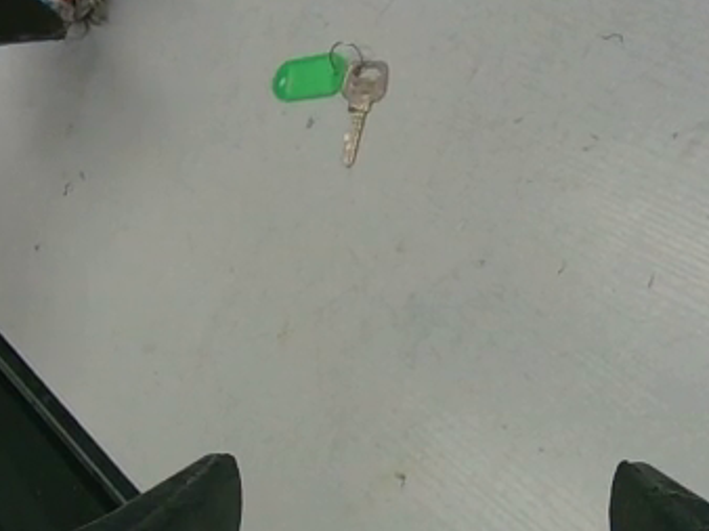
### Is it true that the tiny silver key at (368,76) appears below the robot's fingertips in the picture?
no

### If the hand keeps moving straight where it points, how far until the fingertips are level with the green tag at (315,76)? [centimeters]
31 cm

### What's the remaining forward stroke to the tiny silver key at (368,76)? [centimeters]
29 cm

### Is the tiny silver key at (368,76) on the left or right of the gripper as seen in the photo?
left

